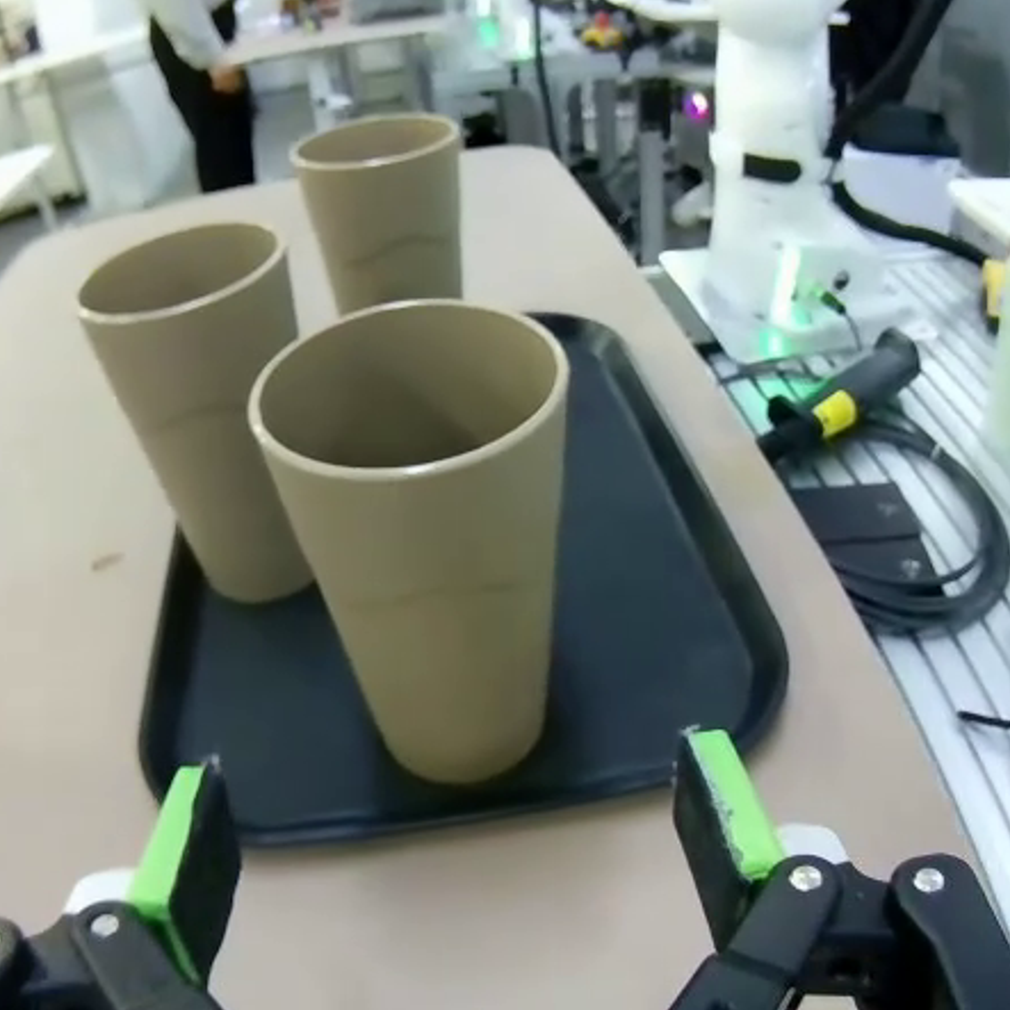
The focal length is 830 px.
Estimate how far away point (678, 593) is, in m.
0.35
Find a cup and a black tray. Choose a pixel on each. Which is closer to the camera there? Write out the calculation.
Cup: at (411, 422), depth ≈ 27.4 cm
Black tray: at (669, 639), depth ≈ 33.4 cm
Depths: 27.4 < 33.4
Answer: cup
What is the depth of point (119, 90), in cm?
331.1
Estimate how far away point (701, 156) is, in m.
2.62
